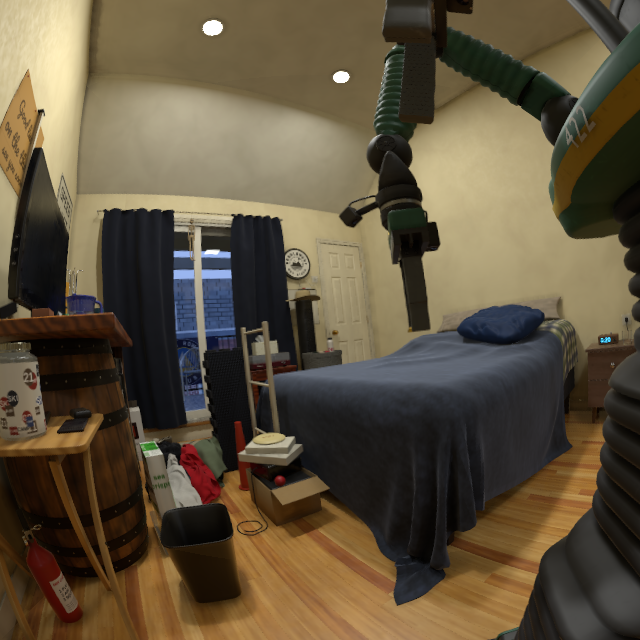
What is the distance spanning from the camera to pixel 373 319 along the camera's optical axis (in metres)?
4.05

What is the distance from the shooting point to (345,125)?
3.13 meters

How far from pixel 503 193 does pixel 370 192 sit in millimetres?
1922

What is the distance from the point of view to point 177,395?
2618mm

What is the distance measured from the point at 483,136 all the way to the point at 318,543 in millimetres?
3493

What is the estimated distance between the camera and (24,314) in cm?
118.5

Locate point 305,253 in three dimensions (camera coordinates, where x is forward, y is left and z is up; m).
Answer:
(3.597, 0.170, 0.778)

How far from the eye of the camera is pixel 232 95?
2396 millimetres

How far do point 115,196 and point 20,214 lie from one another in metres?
2.44

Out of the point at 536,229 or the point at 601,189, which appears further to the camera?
the point at 536,229

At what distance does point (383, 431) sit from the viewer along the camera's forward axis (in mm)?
1064

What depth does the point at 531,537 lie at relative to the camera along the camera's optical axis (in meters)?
0.78

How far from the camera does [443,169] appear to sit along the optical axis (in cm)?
292.6

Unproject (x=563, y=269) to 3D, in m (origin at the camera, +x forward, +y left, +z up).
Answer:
(2.005, -2.007, 0.416)

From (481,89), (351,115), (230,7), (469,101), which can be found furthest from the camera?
(351,115)

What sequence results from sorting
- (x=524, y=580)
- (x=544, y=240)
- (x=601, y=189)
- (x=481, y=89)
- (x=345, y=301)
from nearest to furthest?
(x=601, y=189), (x=524, y=580), (x=544, y=240), (x=481, y=89), (x=345, y=301)

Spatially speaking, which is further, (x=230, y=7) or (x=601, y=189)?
(x=230, y=7)

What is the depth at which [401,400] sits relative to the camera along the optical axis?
40.90 inches

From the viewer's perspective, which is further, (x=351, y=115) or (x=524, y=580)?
(x=351, y=115)

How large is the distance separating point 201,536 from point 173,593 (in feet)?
0.85

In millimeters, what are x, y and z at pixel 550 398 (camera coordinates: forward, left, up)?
(1362, -1274, -434)

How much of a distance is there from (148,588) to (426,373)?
1.45 m

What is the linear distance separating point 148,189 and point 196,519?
2991 millimetres
